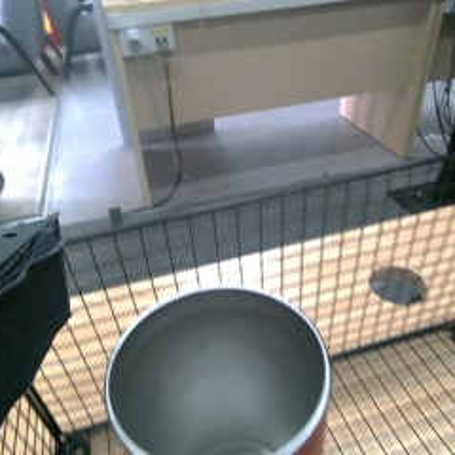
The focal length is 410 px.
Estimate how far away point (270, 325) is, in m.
0.182
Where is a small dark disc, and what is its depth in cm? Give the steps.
Location: (397, 285)
Edge pixels: (370, 280), (427, 291)
Apparent size = sqrt((427 - 370)^2 + (291 - 280)^2) = 58 px
Real size: about 4.9 cm
Depth = focal length * real size / apparent size = 410 * 4.9 / 58 = 34.6 cm
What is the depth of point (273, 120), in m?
2.231
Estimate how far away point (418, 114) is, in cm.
170.7
